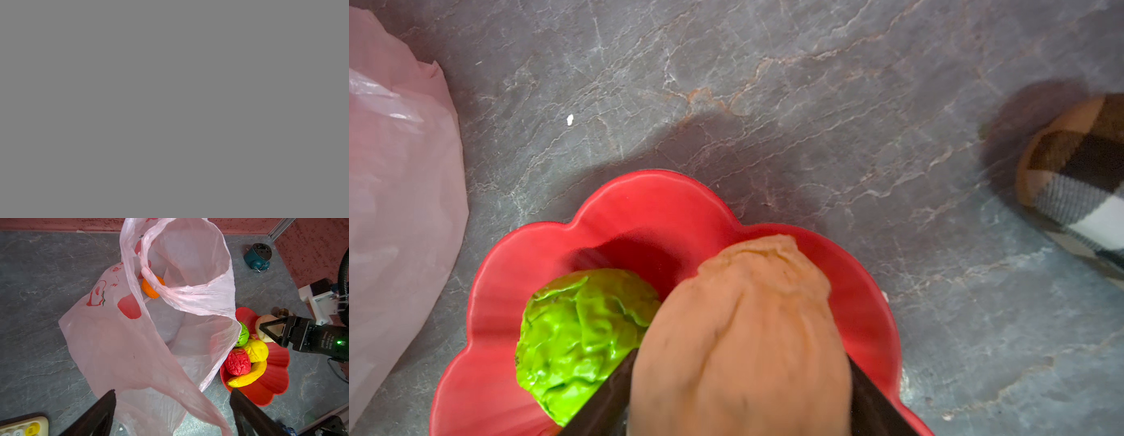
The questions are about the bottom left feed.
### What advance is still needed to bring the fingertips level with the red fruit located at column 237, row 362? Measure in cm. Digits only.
18.2

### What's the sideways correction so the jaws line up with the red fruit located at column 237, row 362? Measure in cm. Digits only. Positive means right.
+17.1

